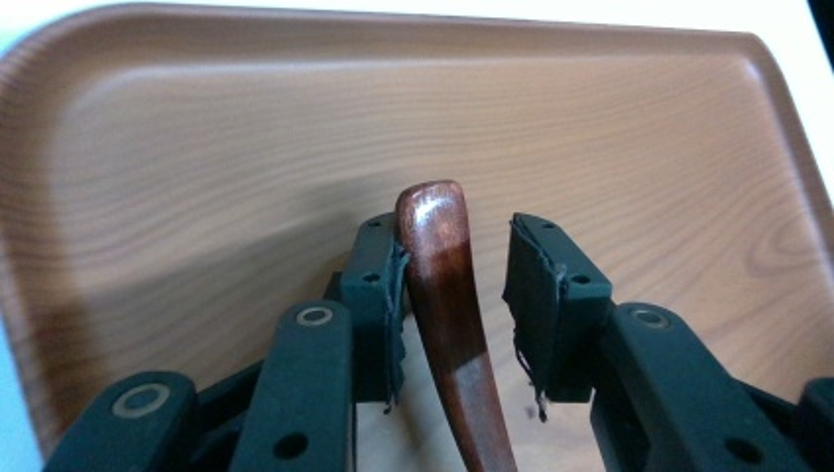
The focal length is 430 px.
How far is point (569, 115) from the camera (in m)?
0.166
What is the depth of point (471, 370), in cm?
9.0
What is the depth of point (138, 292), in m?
0.083
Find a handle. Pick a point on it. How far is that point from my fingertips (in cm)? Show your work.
Where the fingertips would meet: at (453, 264), depth ≈ 11.4 cm
Handle: at (443, 286), depth ≈ 8.7 cm
Ahead = object depth - fingertip depth = 8.7 - 11.4 = -2.7 cm
Right of the fingertips ≈ -0.4 cm
Down from the fingertips ≈ 0.3 cm
Distance = √(ahead² + right² + down²) = √((-2.7)² + (-0.4)² + 0.3²) = 2.7 cm
